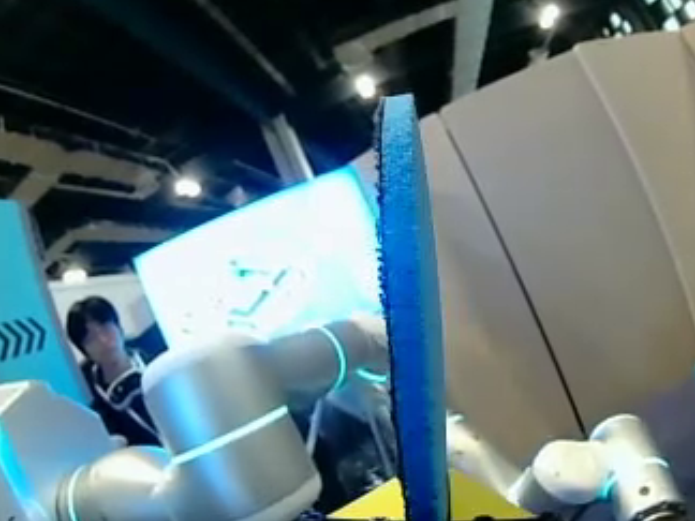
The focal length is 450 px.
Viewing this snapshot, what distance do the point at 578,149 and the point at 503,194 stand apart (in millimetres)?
390

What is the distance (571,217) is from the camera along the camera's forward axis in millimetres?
1751

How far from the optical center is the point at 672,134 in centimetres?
160.0

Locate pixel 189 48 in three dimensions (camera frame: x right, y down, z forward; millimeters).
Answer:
(-1649, -2117, 3988)

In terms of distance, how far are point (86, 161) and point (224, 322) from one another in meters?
4.081

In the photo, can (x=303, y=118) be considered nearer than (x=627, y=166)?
No

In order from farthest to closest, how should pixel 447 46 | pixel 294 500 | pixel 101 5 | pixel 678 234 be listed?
pixel 447 46 > pixel 101 5 > pixel 678 234 > pixel 294 500

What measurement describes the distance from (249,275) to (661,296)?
1.768 meters

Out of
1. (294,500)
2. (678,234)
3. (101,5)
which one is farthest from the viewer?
(101,5)

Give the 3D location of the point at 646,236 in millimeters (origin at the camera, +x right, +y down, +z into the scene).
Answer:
(1250, -129, 1608)

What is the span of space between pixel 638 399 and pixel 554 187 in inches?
41.65

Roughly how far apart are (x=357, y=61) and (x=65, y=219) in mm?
4046

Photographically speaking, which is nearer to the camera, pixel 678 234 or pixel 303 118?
pixel 678 234

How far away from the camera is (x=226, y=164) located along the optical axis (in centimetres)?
518.9

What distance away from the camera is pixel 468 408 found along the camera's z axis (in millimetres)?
2032

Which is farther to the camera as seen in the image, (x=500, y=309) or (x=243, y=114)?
(x=243, y=114)

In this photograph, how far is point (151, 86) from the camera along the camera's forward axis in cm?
421.0

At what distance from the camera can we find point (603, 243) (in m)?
1.698

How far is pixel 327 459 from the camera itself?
7.308 ft

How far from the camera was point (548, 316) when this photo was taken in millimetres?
1838

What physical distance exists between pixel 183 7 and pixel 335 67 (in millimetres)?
2078

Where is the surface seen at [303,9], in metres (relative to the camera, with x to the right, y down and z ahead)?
(-0.552, -2.554, 4.107)

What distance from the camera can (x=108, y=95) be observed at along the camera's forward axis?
3.980m
